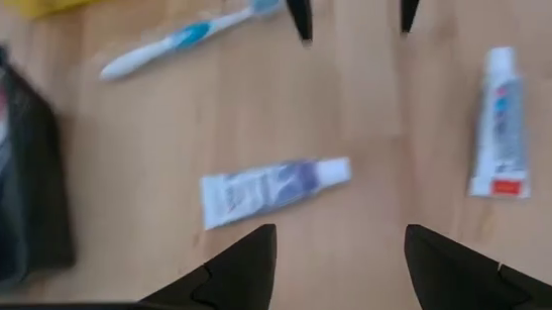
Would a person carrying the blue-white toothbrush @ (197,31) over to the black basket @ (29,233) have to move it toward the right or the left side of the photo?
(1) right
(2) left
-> 2
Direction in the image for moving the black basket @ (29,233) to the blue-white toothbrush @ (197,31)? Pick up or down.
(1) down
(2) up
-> 2
